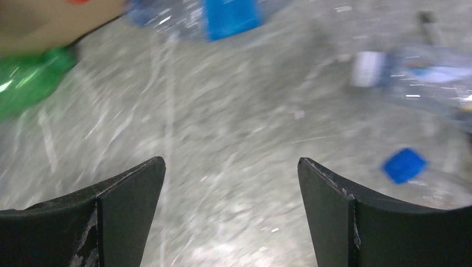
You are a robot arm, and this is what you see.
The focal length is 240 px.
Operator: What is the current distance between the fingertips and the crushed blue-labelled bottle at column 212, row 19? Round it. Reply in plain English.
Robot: I estimate 19 cm.
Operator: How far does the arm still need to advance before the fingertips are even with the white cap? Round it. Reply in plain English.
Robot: About 10 cm.
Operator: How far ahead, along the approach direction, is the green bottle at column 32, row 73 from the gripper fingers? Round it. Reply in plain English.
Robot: Looks like 18 cm.
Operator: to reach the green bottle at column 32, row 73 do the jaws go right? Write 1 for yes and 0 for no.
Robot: 0
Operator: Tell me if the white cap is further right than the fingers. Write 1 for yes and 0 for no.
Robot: 1
